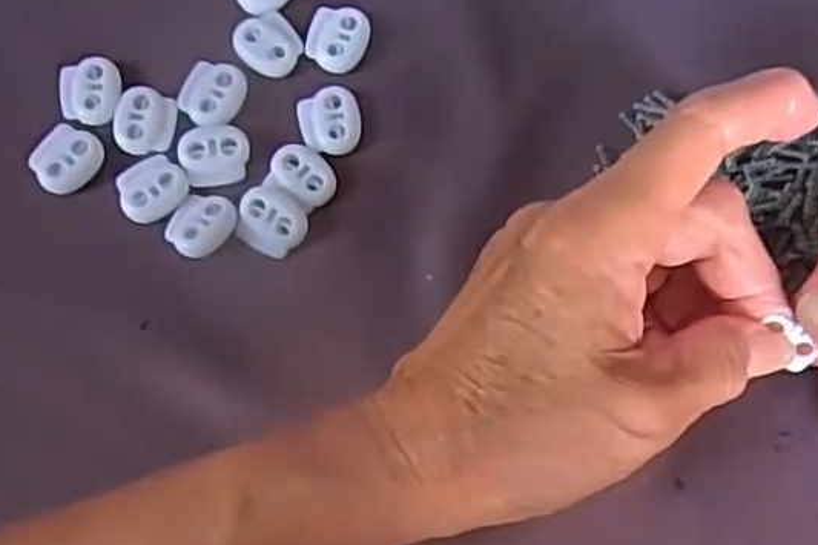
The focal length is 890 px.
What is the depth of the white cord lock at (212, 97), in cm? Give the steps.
Endpoints: (178, 94), (246, 94)
True size ≈ 2.2 cm
Apparent size = 246 - 178 = 68 px
Distance from the camera = focal length * true size / apparent size = 890 * 2.2 / 68 = 28.8 cm
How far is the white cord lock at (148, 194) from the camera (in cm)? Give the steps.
Endpoints: (121, 210), (184, 171)
True size ≈ 2.3 cm
Apparent size = sqrt((184 - 121)^2 + (210 - 171)^2) = 74 px
Distance from the camera = focal length * true size / apparent size = 890 * 2.3 / 74 = 27.7 cm
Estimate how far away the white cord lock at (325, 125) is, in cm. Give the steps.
Endpoints: (332, 85), (332, 156)
True size ≈ 2.3 cm
Apparent size = 156 - 85 = 71 px
Distance from the camera = focal length * true size / apparent size = 890 * 2.3 / 71 = 28.8 cm
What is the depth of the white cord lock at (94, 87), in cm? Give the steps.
Endpoints: (93, 56), (93, 127)
True size ≈ 2.3 cm
Apparent size = 127 - 56 = 71 px
Distance from the camera = focal length * true size / apparent size = 890 * 2.3 / 71 = 28.8 cm
